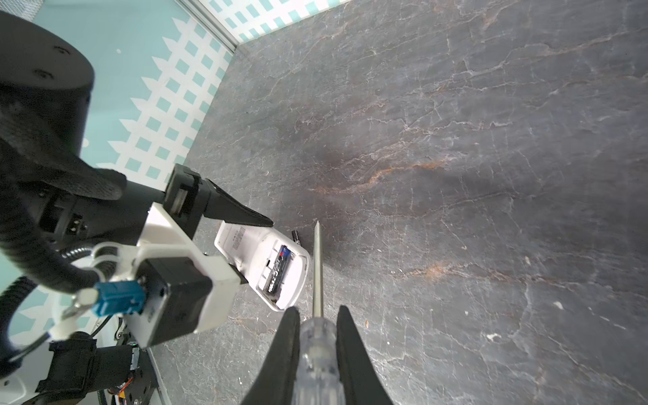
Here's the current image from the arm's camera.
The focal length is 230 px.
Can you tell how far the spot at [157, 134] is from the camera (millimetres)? 659 millimetres.
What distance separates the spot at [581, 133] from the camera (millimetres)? 177 millimetres.
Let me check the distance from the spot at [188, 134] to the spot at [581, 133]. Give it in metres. 0.829 metres.
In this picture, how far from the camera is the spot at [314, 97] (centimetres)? 38.9 centimetres.
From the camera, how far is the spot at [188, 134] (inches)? 28.2 inches.
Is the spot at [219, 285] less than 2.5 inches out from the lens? No.
